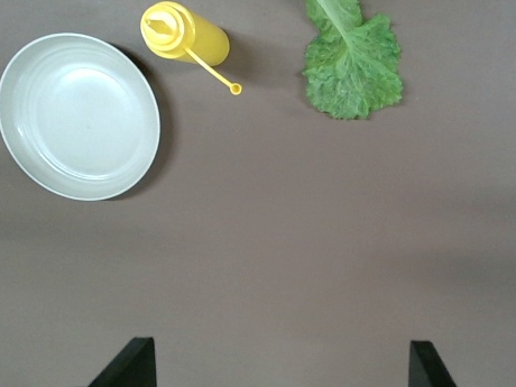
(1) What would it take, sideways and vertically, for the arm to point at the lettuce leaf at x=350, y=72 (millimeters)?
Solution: 55 millimetres right and 157 millimetres up
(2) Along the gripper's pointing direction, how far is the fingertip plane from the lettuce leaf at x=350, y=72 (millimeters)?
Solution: about 347 millimetres
